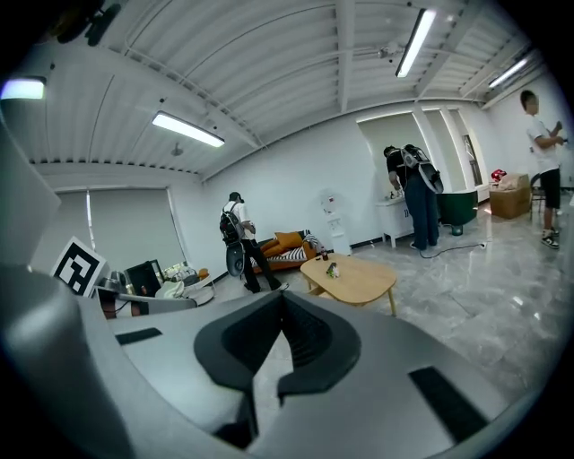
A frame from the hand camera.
[request] Report the depth value at pixel <396, 156>. Tell me briefly.
[reply] Estimated at 1.44 metres.
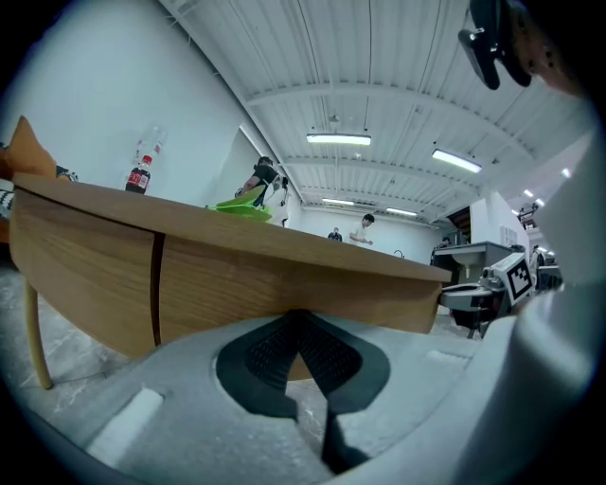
[request] Report the depth value at pixel <418, 155>. Tell me briefly.
[reply] Estimated at 2.31 metres.
